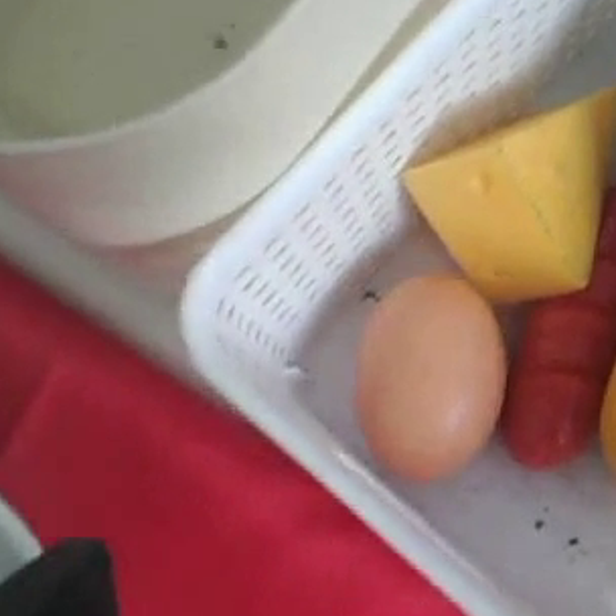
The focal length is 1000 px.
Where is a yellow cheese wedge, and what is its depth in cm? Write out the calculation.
Position in the image: (507, 201)
Edge pixels: (509, 126), (572, 290)
Span in pixels = sqrt((572 - 509)**2 + (290 - 126)**2) = 176 px
Actual span ~ 4.7 cm
Distance from the camera = focal length * actual span / span in pixels = 1000 * 4.7 / 176 = 26.7 cm
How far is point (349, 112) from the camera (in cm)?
22.4
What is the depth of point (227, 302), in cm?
22.9
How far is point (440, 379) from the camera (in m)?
0.26
